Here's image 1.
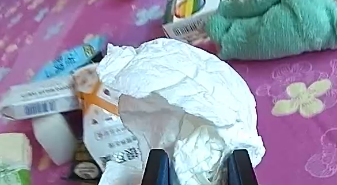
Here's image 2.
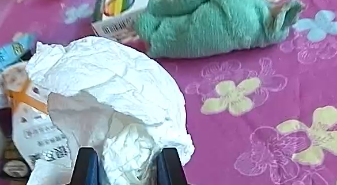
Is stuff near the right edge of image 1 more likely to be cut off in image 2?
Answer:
no
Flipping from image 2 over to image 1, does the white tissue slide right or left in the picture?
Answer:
right
